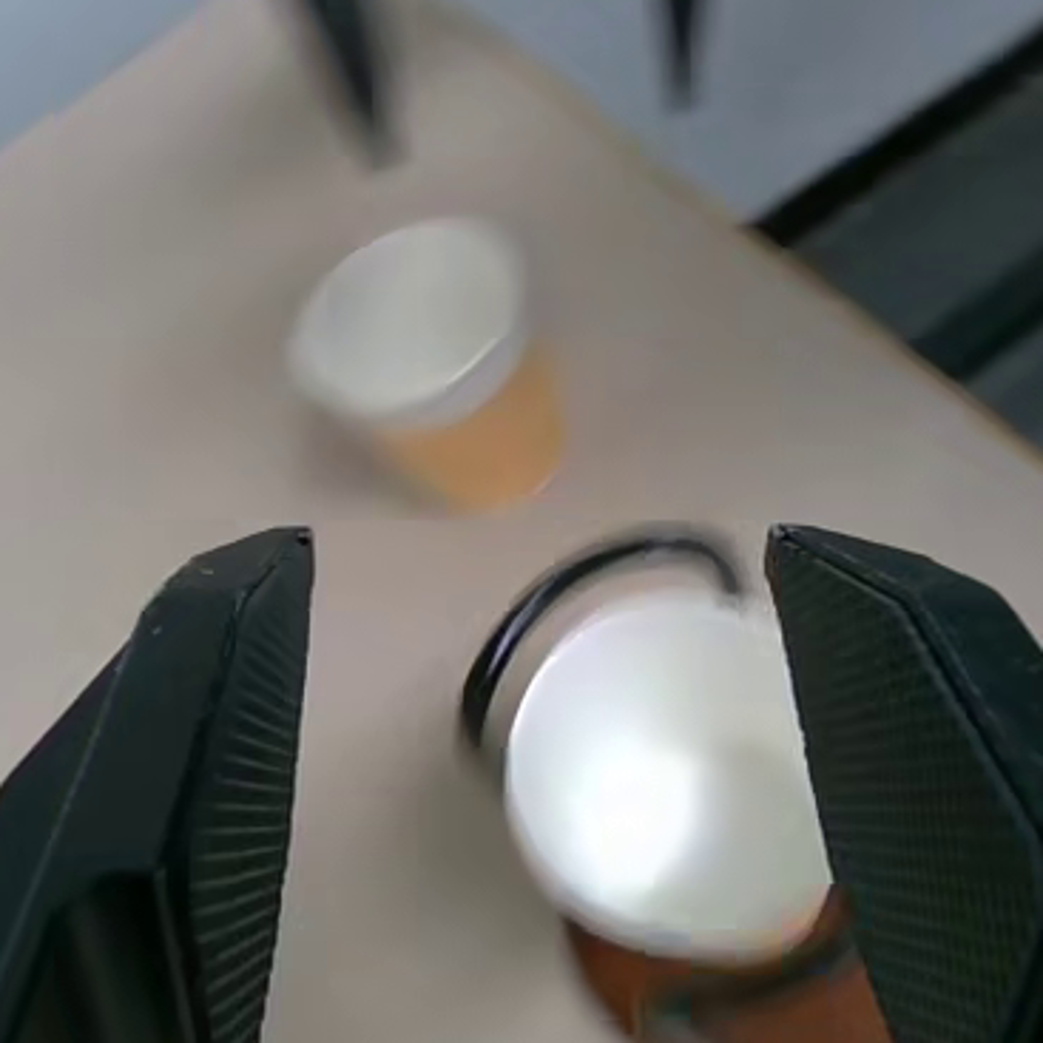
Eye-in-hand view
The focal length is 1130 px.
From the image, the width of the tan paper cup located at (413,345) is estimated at 6.8 cm.
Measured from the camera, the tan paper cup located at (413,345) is 33.3 cm away.
